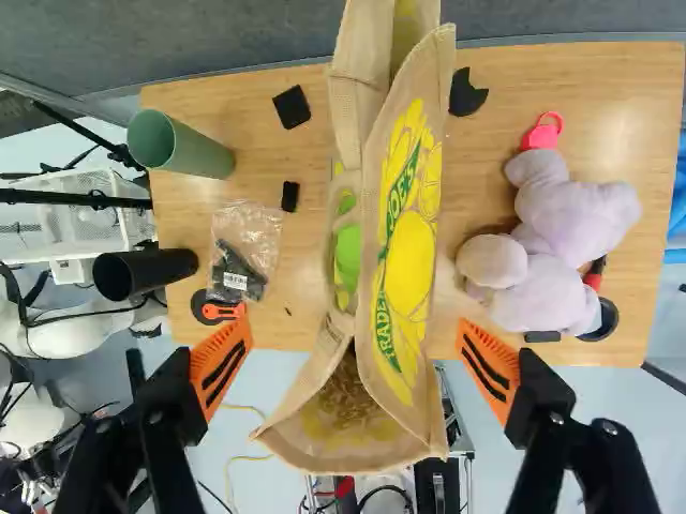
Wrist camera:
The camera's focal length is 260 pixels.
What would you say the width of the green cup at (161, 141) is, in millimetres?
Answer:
74 mm
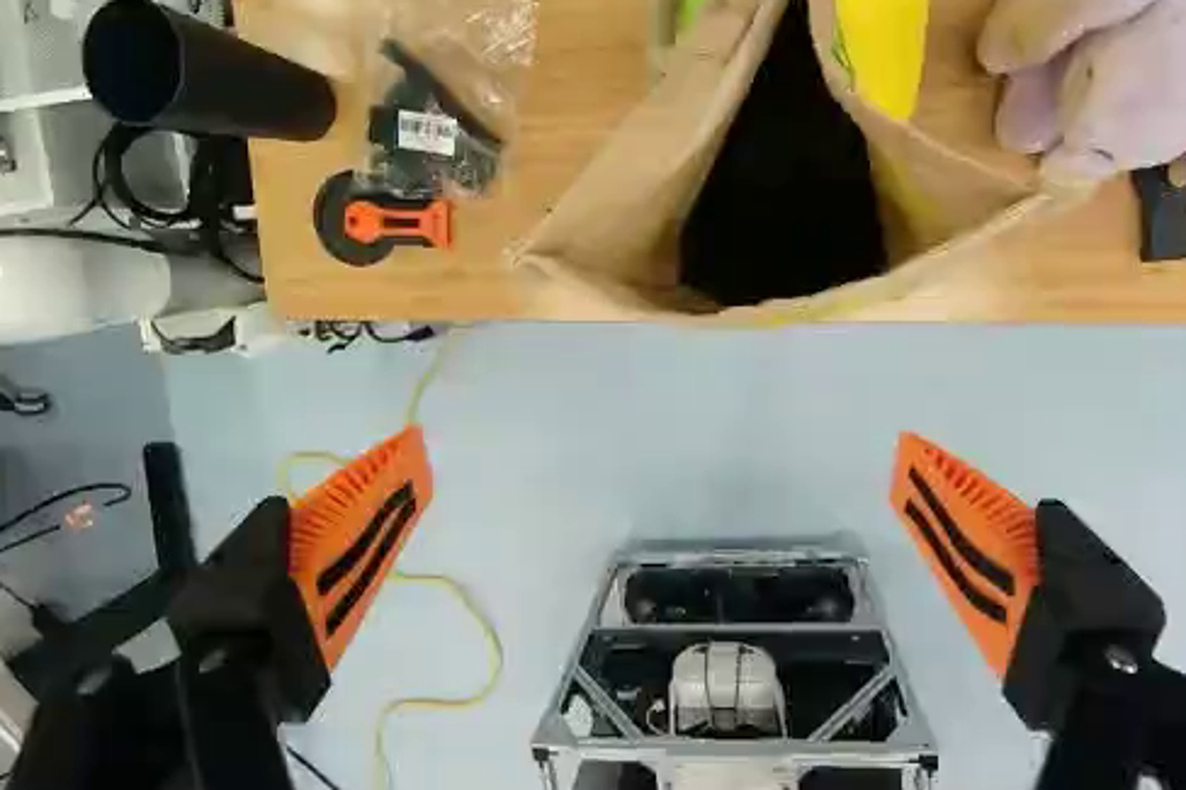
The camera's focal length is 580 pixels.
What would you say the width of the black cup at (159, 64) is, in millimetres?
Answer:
80 mm
